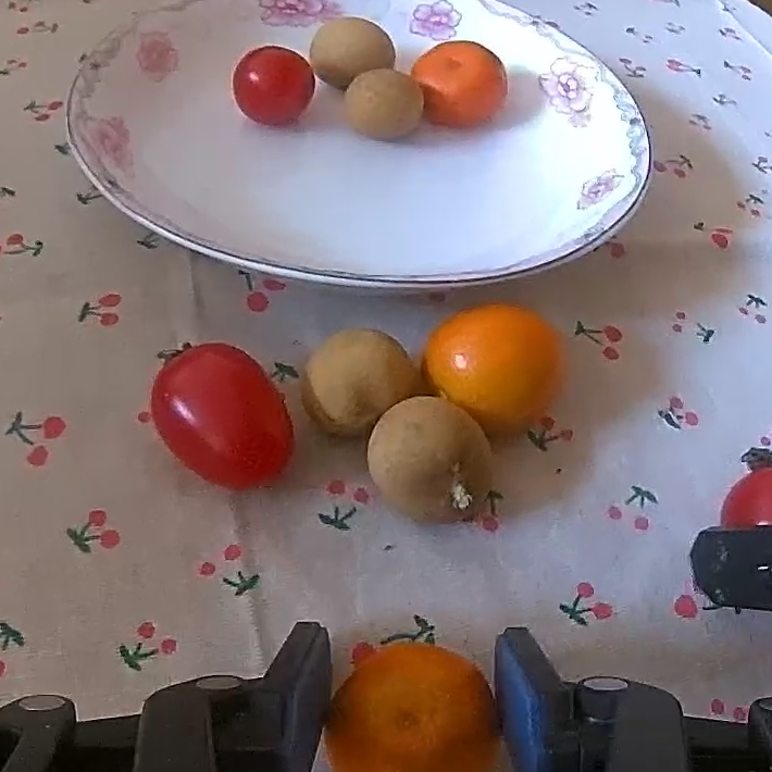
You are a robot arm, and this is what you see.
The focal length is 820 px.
**Question:** Not the length, the width: how wide is the red tomato at (223, 421) (cm)? Answer in JSON.
**Answer:** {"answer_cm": 2.8}

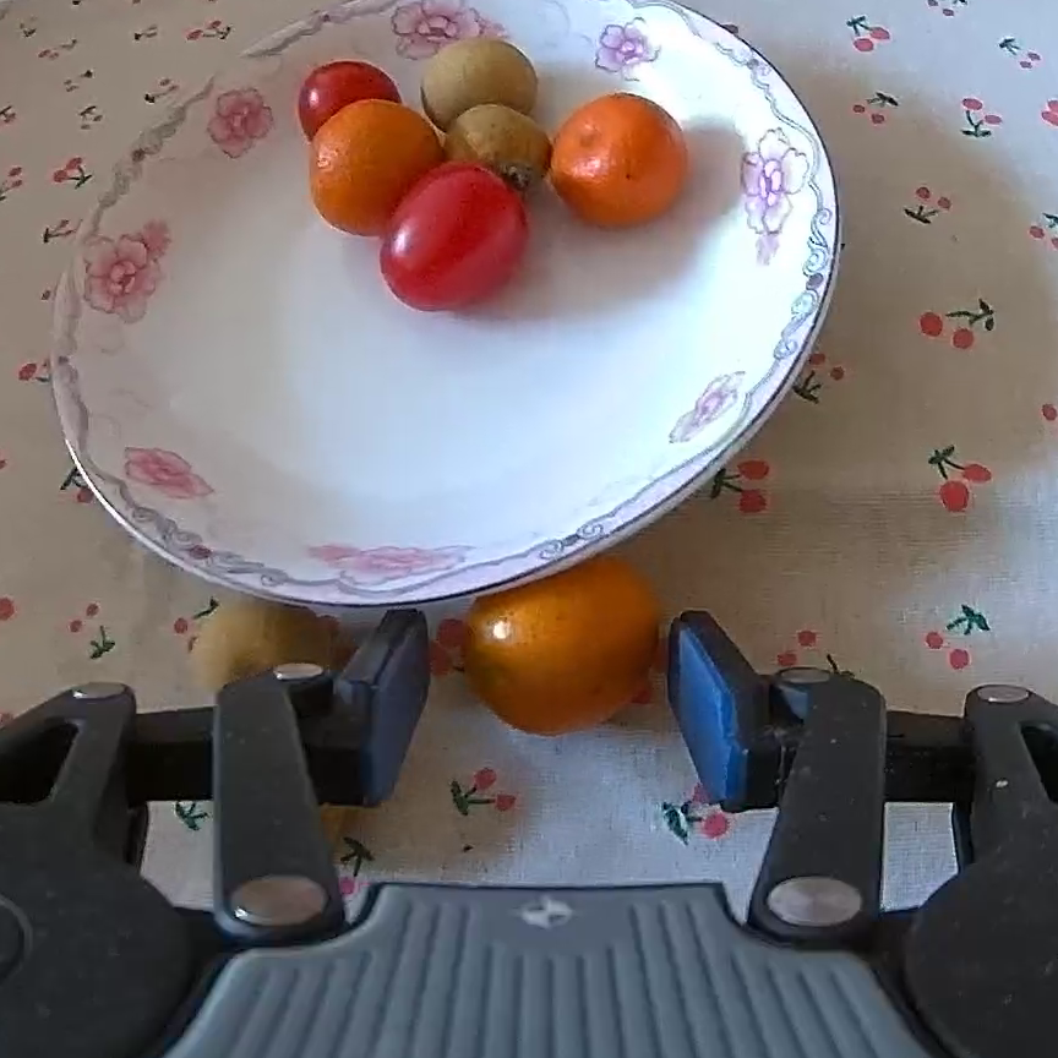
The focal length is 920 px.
**Question:** Not the length, the width: how wide is the orange at (567, 648) (cm)? Answer in JSON.
**Answer:** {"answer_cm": 3.1}

